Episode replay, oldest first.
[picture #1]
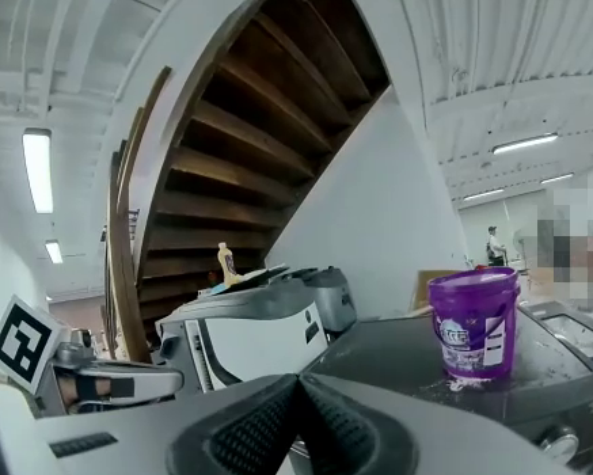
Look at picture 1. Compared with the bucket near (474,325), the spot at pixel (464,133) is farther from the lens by 7.4 ft.
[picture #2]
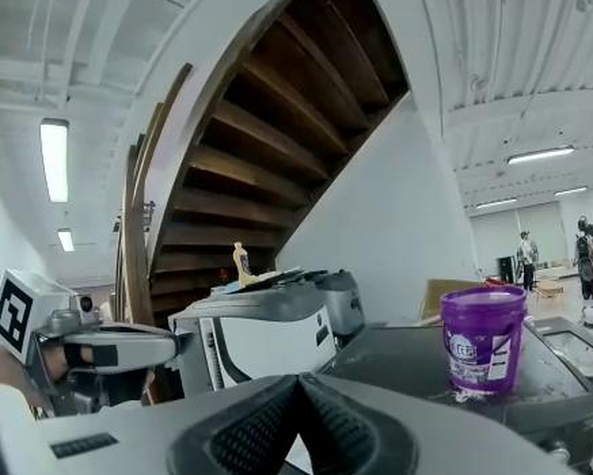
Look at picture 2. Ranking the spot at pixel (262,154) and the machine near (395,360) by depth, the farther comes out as the spot at pixel (262,154).
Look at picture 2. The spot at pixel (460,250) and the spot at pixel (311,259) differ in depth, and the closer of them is the spot at pixel (460,250).
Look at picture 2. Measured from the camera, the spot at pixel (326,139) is 5.1 ft away.
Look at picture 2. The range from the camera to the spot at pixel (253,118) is 3.8 ft.
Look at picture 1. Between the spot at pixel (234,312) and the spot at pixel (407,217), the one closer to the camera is the spot at pixel (234,312).
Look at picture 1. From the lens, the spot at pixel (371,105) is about 5.4 ft away.
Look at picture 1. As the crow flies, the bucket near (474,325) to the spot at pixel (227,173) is 4.6 ft.
